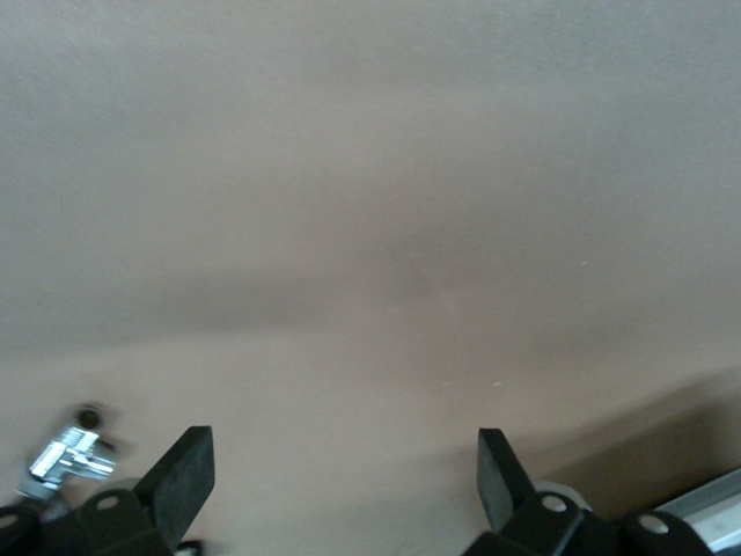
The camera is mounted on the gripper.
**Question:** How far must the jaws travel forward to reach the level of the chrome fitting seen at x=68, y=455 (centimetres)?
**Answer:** 8.4 centimetres

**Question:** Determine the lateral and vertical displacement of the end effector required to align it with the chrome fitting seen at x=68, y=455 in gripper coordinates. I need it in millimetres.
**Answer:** left by 163 millimetres and down by 43 millimetres

